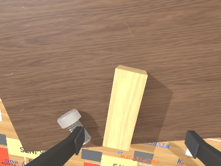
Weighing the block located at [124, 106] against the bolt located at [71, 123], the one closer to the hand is the block.
